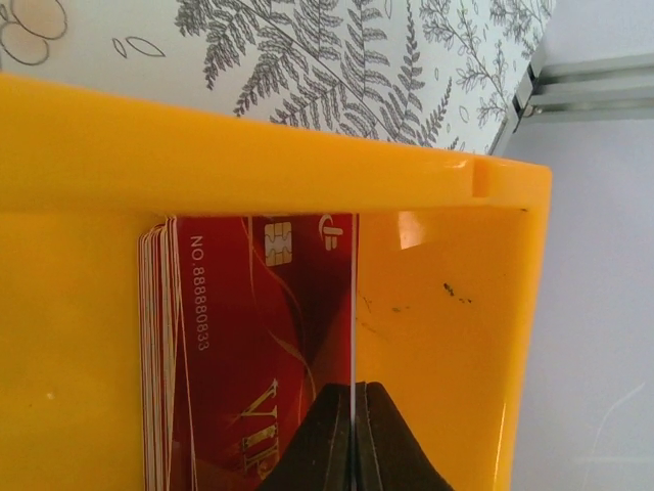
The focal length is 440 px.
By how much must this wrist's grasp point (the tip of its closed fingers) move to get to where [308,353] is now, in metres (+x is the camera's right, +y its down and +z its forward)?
(-0.011, -0.008, 0.014)

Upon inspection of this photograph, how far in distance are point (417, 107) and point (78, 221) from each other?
13.9cm

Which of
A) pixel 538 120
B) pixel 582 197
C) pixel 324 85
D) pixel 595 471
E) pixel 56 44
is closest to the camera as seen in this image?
pixel 56 44

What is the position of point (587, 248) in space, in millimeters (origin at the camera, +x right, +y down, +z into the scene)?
(154, 1, 250)

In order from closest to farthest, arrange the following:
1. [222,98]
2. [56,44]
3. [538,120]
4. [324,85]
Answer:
[56,44], [222,98], [324,85], [538,120]

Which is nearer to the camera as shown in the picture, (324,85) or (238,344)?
(238,344)

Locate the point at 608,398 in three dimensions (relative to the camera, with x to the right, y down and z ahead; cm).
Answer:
(13.8, 7.5, 20.6)

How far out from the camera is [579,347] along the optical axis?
225mm

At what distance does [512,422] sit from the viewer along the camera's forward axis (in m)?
0.108

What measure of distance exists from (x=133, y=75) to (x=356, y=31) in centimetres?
8.3

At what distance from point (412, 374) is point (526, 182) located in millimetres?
62

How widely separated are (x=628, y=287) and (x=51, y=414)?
0.847ft

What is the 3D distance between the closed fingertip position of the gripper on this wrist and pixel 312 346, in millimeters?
20

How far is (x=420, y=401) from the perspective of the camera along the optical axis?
122 mm

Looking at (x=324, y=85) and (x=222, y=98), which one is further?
(x=324, y=85)

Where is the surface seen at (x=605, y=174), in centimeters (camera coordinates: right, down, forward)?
(17.6, -4.5, 26.8)

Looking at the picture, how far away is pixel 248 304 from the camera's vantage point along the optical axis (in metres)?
0.102

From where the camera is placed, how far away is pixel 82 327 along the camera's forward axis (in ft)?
0.357

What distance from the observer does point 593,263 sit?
0.800 feet

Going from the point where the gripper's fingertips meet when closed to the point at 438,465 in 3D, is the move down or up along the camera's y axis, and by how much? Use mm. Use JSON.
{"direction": "down", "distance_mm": 26}

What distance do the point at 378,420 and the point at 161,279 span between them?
0.195 ft

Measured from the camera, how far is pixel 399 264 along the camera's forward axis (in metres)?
0.121

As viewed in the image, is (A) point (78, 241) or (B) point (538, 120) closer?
(A) point (78, 241)

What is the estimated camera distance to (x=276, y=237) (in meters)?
0.101

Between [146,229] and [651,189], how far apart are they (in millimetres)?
272

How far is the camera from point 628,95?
0.276 meters

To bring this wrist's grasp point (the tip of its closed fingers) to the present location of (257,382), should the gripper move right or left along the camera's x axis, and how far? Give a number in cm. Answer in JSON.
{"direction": "left", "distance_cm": 2.4}
